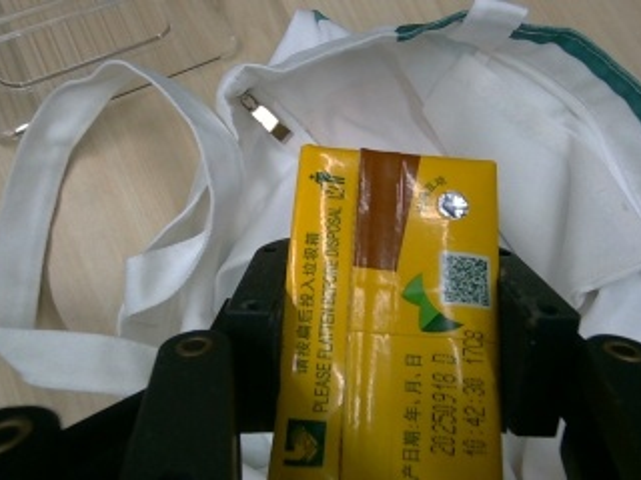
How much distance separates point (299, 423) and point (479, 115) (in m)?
0.198

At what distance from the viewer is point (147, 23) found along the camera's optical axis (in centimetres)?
26.7

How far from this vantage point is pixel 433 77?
0.765ft

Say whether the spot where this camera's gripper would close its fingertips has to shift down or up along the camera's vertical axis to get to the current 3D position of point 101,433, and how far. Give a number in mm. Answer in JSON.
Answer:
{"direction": "down", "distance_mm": 19}

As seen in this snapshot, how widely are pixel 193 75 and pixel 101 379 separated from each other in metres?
0.175

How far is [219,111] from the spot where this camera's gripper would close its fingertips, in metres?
0.127

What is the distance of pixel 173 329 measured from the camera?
0.205 meters

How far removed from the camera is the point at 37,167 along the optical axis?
236 mm

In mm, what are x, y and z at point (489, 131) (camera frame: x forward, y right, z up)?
(221, 88, 56)

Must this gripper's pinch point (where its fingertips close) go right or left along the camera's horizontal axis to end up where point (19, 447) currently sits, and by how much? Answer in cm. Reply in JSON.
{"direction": "left", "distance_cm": 5.0}

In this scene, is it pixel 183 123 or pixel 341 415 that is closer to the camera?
pixel 341 415

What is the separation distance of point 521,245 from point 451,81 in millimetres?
95

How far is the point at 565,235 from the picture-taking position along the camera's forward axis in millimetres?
204

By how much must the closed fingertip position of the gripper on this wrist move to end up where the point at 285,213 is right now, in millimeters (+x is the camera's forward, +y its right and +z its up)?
(104, -30, 22)

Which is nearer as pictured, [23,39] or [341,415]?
[341,415]

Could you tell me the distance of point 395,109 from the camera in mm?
247

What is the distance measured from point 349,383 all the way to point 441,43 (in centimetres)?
20.3

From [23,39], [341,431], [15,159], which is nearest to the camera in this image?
[341,431]

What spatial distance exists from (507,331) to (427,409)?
0.018 meters

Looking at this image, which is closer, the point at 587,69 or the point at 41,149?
the point at 587,69

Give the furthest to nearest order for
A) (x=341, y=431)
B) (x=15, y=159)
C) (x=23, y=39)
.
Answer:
1. (x=23, y=39)
2. (x=15, y=159)
3. (x=341, y=431)

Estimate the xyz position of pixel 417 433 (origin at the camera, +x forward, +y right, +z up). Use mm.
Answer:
(66, 15, -30)

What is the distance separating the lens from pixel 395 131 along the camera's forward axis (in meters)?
0.241

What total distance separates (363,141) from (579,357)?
0.185 meters

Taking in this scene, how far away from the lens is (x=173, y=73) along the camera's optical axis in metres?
0.260

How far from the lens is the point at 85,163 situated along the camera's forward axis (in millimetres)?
249

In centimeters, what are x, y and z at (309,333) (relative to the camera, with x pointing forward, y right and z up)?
(7.2, -0.2, -1.6)
